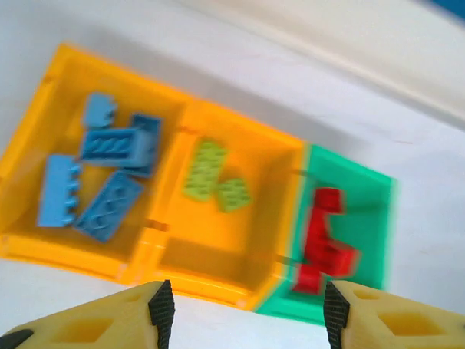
If the arm on the image's left takes whichever of the two is further left, which does it take, the green brick near x=210, y=155 or the studs-up blue brick near x=59, y=201?
A: the green brick
B: the studs-up blue brick
B
Suppose you trimmed away the right half of the picture. Would most of the light blue hollow plastic brick near x=105, y=214 remain?
A: yes
B: no
A
Reading the image from its left edge, does the green brick near x=210, y=155 come later than the studs-up blue brick near x=59, y=201?
A: yes
B: no
A
Counting pixel rows from the top of the image, which of the light blue hollow plastic brick near x=105, y=214 or the green brick near x=210, y=155 has the lower row index?
A: the green brick
B: the light blue hollow plastic brick
A
